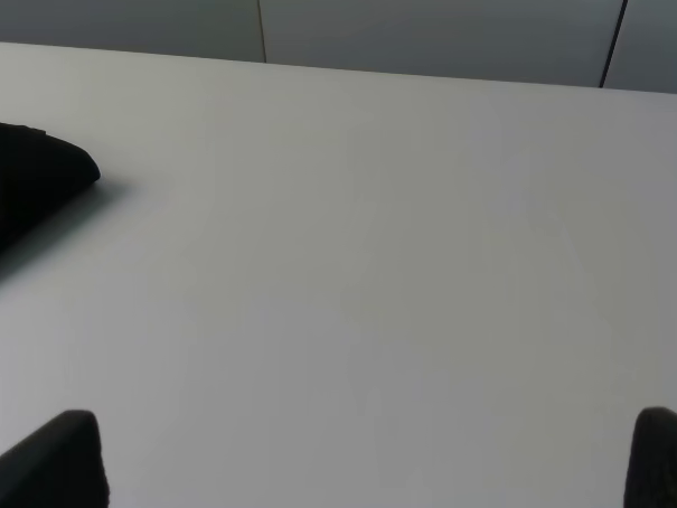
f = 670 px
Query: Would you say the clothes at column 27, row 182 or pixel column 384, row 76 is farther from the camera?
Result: Pixel column 384, row 76.
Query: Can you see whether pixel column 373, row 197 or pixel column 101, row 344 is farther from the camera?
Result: Pixel column 373, row 197.
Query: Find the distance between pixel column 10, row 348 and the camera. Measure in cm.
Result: 42.9 centimetres.
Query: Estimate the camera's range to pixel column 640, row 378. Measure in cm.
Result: 39.1 centimetres.
